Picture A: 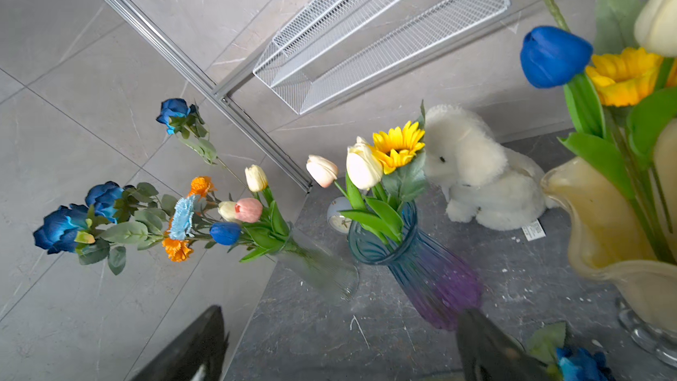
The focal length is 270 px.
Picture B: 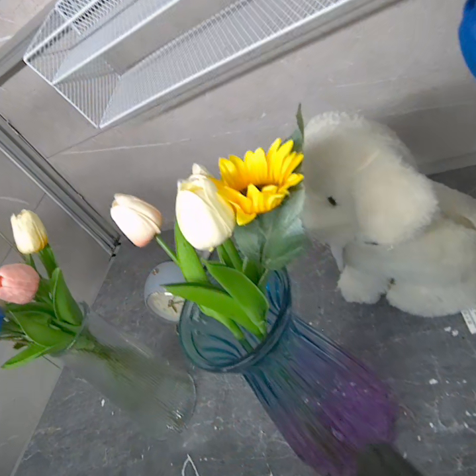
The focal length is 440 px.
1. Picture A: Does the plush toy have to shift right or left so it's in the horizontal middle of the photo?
left
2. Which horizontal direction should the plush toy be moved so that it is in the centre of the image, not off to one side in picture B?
left
